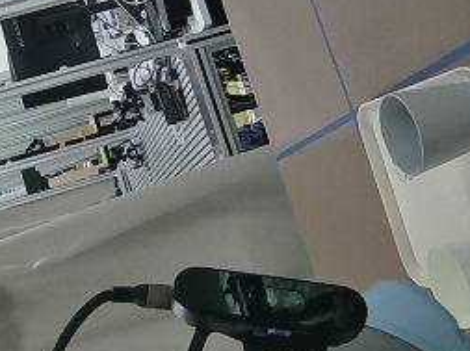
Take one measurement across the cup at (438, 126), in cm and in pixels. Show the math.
True span: about 6.6 cm
Opposite edges: (425, 86), (449, 158)
Apparent span = sqrt((449 - 425)^2 + (158 - 86)^2) = 76 px
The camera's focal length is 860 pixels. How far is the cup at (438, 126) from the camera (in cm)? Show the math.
Distance from the camera = focal length * true span / apparent span = 860 * 6.6 / 76 = 74.7 cm
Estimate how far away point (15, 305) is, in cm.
199.1
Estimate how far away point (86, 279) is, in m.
2.006
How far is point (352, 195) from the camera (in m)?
1.171
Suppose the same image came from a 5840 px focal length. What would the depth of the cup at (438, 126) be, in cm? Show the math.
Distance from the camera = focal length * true span / apparent span = 5840 * 6.6 / 76 = 507.2 cm
